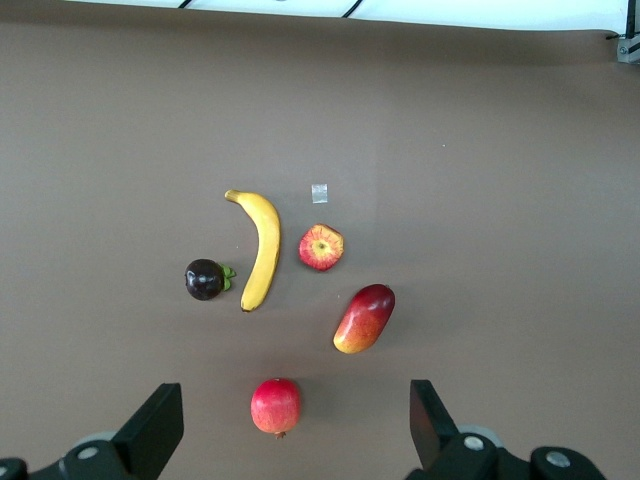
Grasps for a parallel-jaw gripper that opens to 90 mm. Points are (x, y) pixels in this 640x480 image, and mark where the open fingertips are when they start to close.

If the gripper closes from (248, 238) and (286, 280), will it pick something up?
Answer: Yes

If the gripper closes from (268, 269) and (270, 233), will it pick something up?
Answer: No

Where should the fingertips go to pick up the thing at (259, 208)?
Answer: [[251, 251], [287, 249]]

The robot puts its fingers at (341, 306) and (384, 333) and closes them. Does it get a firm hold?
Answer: Yes

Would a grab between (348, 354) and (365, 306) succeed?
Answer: No

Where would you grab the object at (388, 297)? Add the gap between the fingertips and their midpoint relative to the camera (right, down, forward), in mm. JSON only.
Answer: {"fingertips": [[340, 306], [387, 329]], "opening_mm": 81, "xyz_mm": [64, 115, 605]}

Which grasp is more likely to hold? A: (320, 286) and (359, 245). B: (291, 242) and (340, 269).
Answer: B

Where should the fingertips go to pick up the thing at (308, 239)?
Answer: [[301, 267], [341, 227]]

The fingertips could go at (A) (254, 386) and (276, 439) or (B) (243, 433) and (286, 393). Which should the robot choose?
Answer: A

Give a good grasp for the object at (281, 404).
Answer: [[247, 400], [304, 410]]

